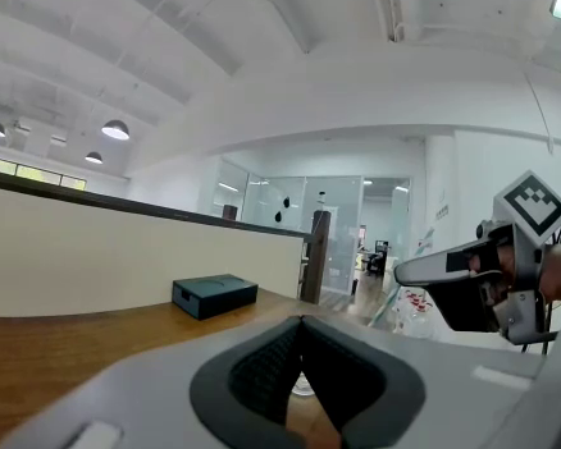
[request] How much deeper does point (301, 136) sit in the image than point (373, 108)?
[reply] Around 0.55 m
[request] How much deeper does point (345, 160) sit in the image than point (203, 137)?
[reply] Around 0.59 m
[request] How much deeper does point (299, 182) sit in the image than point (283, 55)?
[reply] Around 1.95 m
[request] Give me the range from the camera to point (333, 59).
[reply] Around 2.03 m
